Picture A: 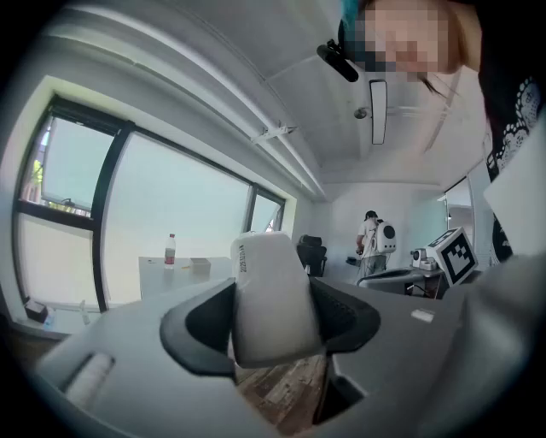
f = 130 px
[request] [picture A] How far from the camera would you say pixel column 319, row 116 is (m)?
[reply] Pixel column 319, row 116 is at a depth of 1.95 metres.
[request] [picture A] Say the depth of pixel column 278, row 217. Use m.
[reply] The distance between the lens and pixel column 278, row 217 is 2.56 metres.
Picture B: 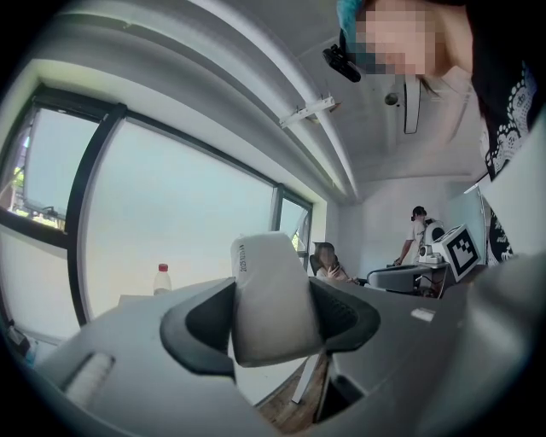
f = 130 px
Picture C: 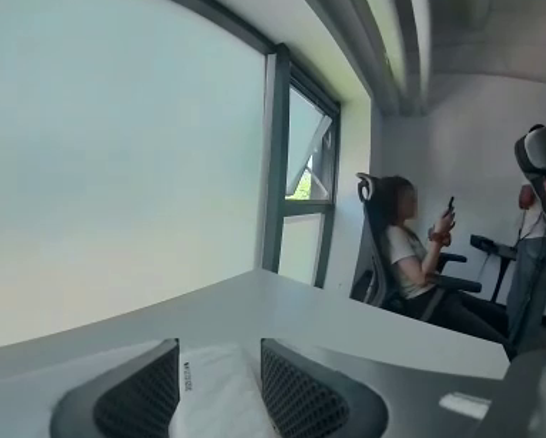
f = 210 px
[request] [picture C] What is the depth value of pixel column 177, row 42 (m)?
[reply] The photo places pixel column 177, row 42 at a depth of 0.64 metres.
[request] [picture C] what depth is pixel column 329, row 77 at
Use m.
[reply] The camera is separated from pixel column 329, row 77 by 1.33 metres.
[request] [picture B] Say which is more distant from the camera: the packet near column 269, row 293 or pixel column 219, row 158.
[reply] Ranking the packet near column 269, row 293 and pixel column 219, row 158 by depth, the farther comes out as pixel column 219, row 158.
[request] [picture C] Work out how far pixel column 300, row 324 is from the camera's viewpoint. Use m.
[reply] From the lens, pixel column 300, row 324 is about 0.35 metres away.
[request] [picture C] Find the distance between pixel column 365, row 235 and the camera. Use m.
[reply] Measured from the camera, pixel column 365, row 235 is 1.80 metres away.
